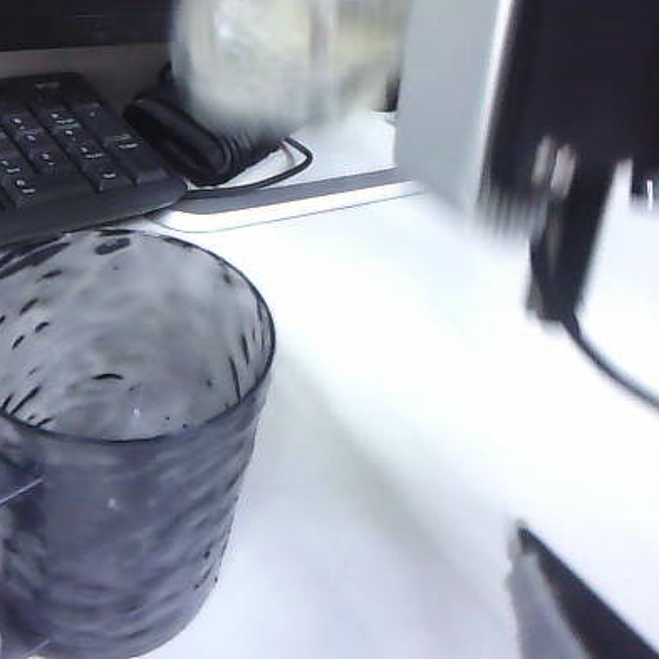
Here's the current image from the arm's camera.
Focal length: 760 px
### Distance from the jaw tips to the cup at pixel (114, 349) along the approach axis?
About 12.5 centimetres, forward only.

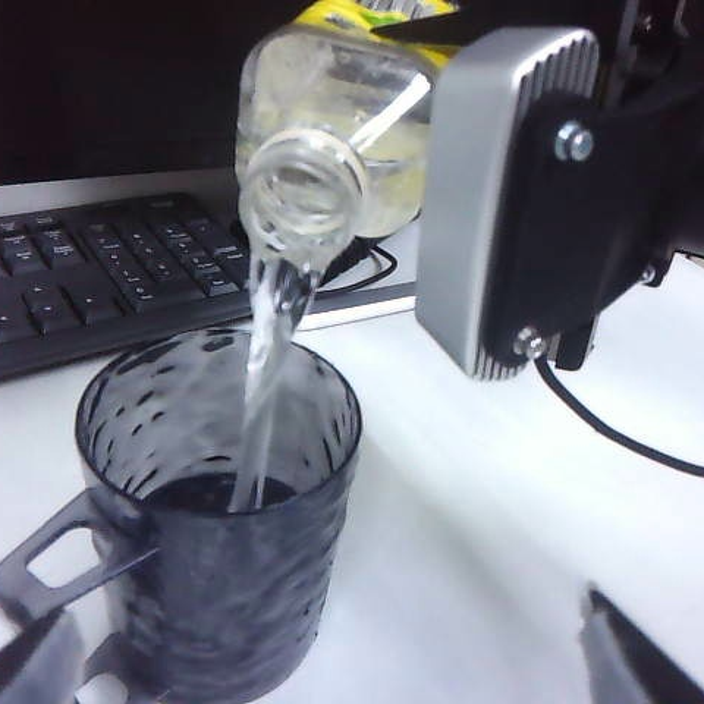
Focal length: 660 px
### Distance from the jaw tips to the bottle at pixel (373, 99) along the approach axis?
About 11.8 centimetres, forward only.

